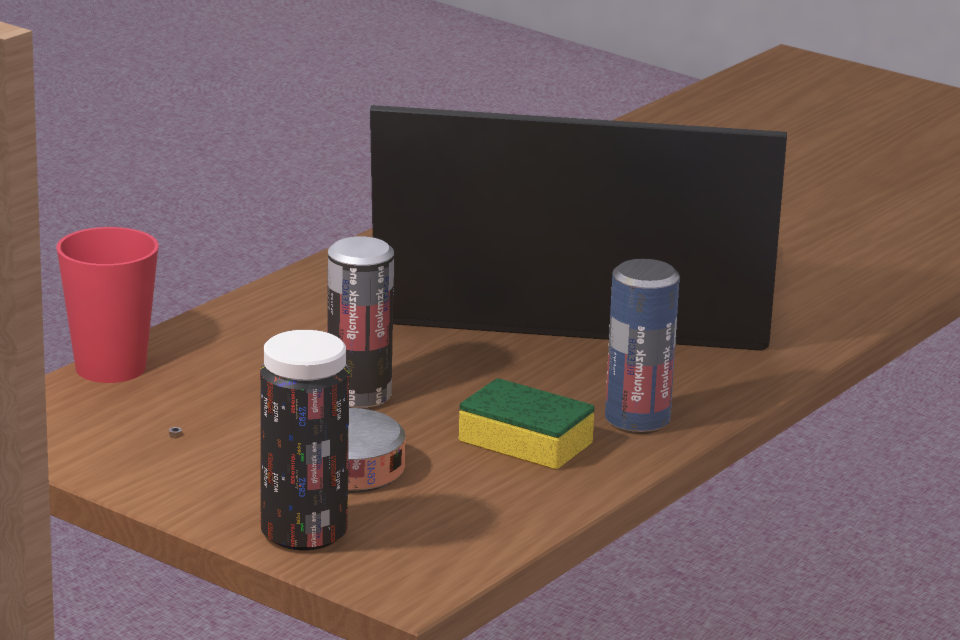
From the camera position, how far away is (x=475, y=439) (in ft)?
7.223

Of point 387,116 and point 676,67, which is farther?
point 676,67

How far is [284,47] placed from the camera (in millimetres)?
5179

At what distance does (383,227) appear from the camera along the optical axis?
7.735 feet

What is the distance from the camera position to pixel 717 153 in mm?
2277

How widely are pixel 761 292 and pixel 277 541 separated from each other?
1.751 feet

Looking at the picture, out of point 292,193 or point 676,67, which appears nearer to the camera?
point 292,193

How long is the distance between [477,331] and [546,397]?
21.2 centimetres

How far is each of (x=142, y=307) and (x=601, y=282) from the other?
39.1 cm

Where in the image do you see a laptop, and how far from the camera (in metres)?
(574, 217), 2.330 metres

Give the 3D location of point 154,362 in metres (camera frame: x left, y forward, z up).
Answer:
(0.273, 2.332, -0.036)

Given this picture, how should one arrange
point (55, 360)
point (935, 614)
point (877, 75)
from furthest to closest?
point (55, 360), point (935, 614), point (877, 75)

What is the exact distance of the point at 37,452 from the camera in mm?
1545

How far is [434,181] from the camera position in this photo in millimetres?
2324

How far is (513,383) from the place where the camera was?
2235 mm

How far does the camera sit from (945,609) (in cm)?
331.6

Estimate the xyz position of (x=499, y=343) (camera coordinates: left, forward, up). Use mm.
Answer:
(-17, 2389, -20)

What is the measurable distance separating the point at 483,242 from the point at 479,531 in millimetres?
358
